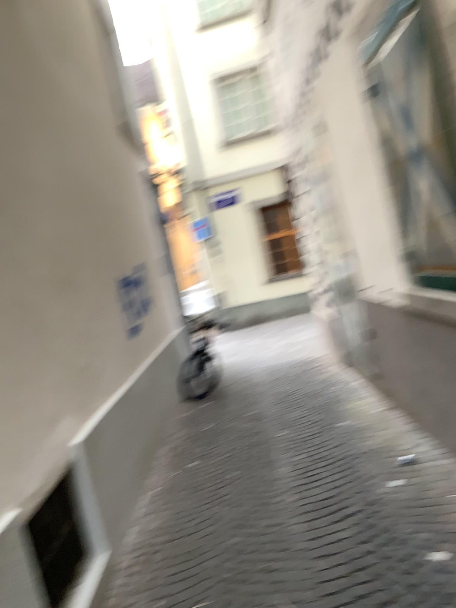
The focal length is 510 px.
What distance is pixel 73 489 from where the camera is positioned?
8.38 feet

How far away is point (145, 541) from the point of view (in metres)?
2.93

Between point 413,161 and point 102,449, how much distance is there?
2.35m

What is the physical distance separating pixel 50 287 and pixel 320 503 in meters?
2.00

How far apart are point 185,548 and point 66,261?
71.3 inches

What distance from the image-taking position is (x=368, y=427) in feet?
13.3

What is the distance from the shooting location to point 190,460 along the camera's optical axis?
13.5 ft

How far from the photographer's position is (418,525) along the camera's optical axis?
256 centimetres

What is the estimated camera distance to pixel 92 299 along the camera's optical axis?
362 cm

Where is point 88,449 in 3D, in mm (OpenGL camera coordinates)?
(-740, -770, -2680)

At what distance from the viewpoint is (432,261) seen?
2.88m

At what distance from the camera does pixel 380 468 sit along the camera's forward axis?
3299 mm

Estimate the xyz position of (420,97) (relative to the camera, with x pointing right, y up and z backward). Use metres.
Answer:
(0.96, 1.03, -2.56)

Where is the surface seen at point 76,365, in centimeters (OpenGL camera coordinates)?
(-87, -36, -291)

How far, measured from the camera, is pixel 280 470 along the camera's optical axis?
12.0 ft

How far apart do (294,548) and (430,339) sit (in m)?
1.53

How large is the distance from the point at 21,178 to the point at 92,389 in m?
1.29

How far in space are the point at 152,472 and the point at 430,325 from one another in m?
2.32
